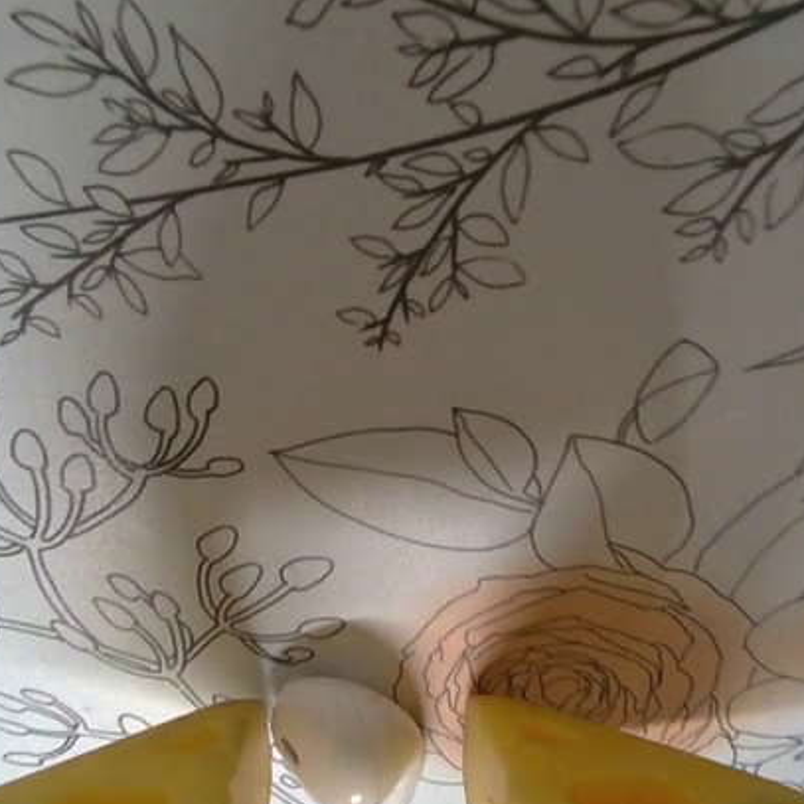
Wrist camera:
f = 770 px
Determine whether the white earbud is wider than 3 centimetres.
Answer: No
